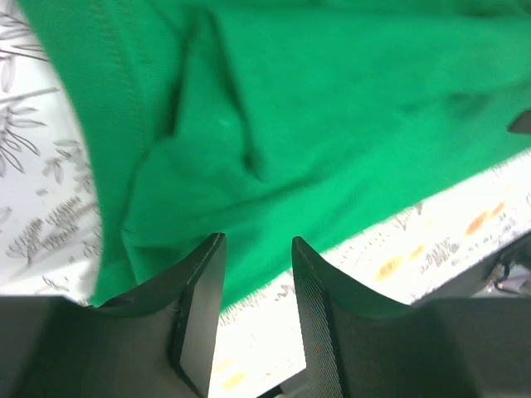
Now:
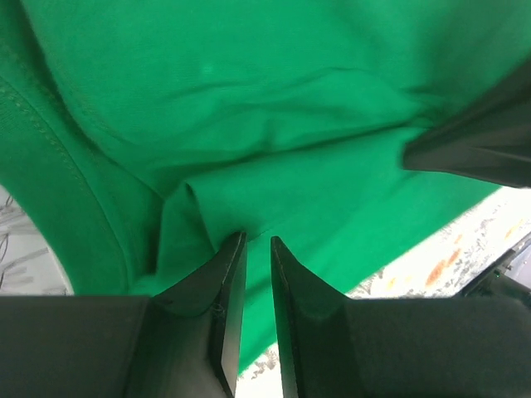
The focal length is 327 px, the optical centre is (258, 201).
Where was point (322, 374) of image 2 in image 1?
on the gripper
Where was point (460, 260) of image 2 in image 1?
[503, 214]
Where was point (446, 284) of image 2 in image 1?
[484, 239]
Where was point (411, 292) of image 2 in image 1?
[447, 240]
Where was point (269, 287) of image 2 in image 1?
[304, 188]
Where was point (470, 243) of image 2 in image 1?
[519, 196]
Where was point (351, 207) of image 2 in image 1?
[404, 107]
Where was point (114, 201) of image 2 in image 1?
[135, 39]
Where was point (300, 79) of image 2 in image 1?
out of view
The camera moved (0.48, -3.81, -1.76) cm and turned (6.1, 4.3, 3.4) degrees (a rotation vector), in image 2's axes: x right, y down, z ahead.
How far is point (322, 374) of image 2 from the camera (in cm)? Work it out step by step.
Same point in image 1: it moves with the camera, so can't triangulate
Depth by eye ≈ 4.5 cm
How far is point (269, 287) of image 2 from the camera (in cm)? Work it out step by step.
Same point in image 1: (304, 188)
Lens distortion: small
Without the rotation = (304, 188) rotated by (-6.1, -4.3, -3.4) degrees = (279, 221)
Parallax in y = 221 − 287 = -66 px
Pixels from centre = 221 − 201 = 20 px
Depth = (focal length × move down − pixels from centre × move ahead) / parallax = (327 × (-3.81) − 20 × (-1.76)) / (-66) = (-1245.87 − (-35.2)) / (-66) = -1210.67 / (-66) = 18.3 cm
